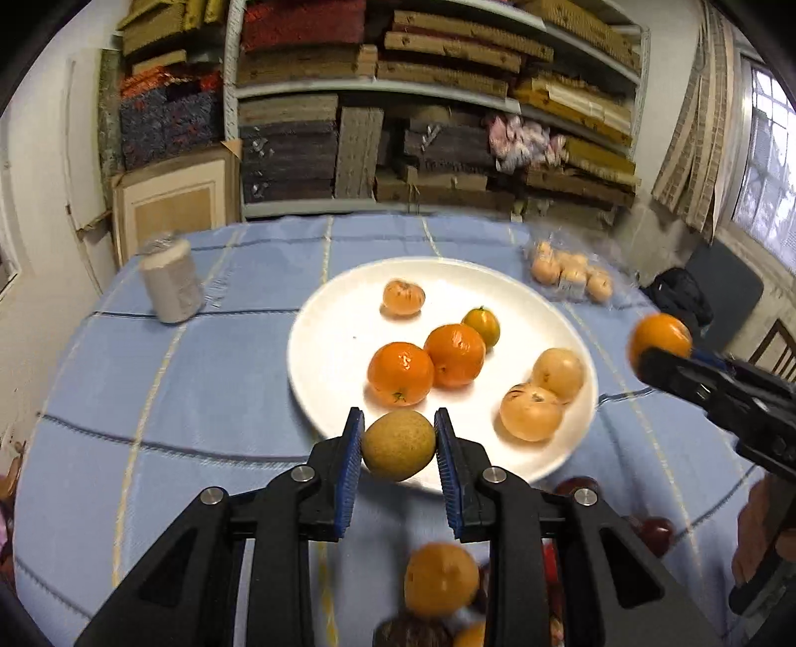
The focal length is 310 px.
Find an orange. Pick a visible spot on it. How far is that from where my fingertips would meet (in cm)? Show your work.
Where the fingertips would meet: at (399, 418), depth ≈ 13.1 cm
Orange: at (454, 347), depth ≈ 22.0 cm
Ahead = object depth − fingertip depth = 22.0 − 13.1 = 8.9 cm
Right of the fingertips ≈ 4.0 cm
Down from the fingertips ≈ -2.9 cm
Straight-line distance = √(ahead² + right² + down²) = √(8.9² + 4.0² + (-2.9)²) = 10.2 cm
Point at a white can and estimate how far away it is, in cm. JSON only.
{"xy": [167, 268], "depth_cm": 23.1}
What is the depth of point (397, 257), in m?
0.41
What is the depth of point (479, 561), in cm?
14.7
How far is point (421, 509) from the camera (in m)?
0.17
